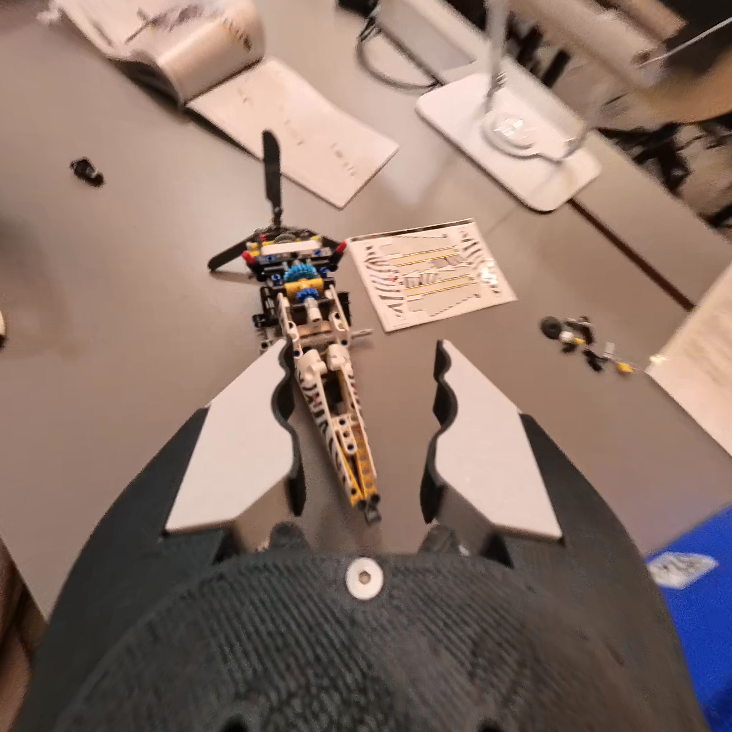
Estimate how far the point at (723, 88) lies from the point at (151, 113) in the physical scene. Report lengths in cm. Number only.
48
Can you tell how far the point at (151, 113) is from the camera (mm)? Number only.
303
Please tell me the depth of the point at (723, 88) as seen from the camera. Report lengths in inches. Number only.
9
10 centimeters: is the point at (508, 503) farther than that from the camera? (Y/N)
N
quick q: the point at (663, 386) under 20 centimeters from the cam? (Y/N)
N
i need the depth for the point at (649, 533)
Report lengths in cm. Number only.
24
